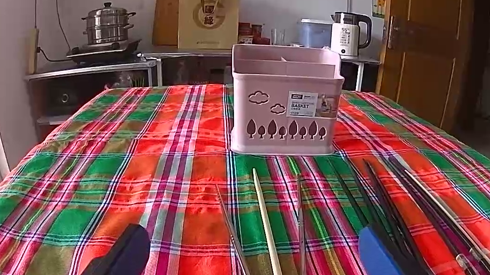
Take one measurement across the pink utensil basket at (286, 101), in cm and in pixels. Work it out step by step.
True size ~ 13.9 cm
Edges: (233, 99), (338, 102)
Size in pixels = sqrt((338 - 233)**2 + (102 - 99)**2) = 105 px
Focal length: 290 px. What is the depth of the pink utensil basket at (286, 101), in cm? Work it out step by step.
Distance from the camera = focal length * true size / size in pixels = 290 * 13.9 / 105 = 38.4 cm
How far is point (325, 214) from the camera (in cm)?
27.5
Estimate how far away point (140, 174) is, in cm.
32.1
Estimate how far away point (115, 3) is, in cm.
143.6
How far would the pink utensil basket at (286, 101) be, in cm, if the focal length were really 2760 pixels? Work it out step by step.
Distance from the camera = focal length * true size / size in pixels = 2760 * 13.9 / 105 = 365.4 cm
